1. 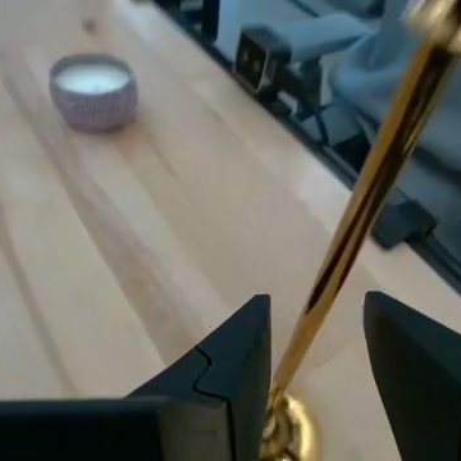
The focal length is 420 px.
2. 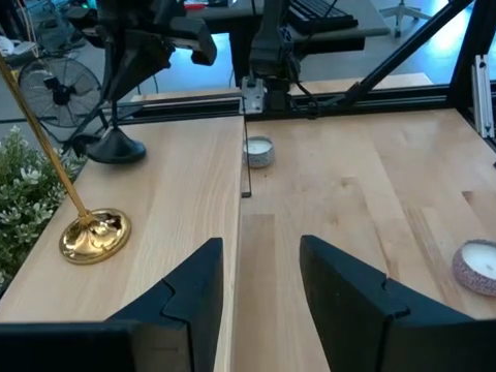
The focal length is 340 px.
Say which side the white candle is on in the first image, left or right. left
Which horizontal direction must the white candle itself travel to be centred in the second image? left
